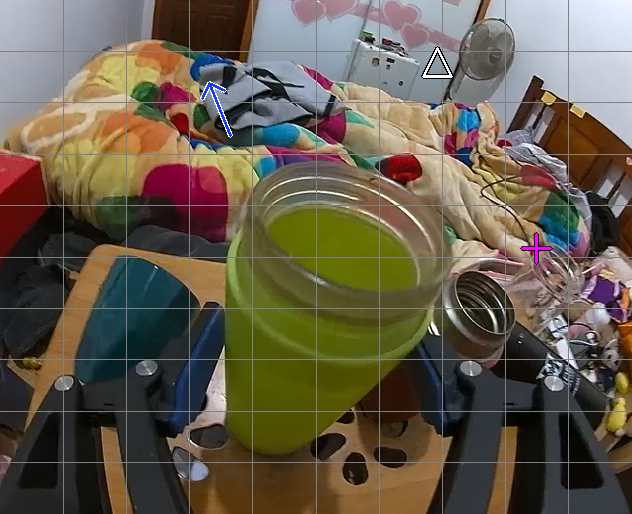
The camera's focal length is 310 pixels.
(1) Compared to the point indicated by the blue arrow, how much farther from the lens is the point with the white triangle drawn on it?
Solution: 43.4 inches.
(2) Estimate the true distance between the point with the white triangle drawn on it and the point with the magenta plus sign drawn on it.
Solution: 69.6 inches.
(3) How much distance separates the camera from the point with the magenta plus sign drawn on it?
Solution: 25.2 inches.
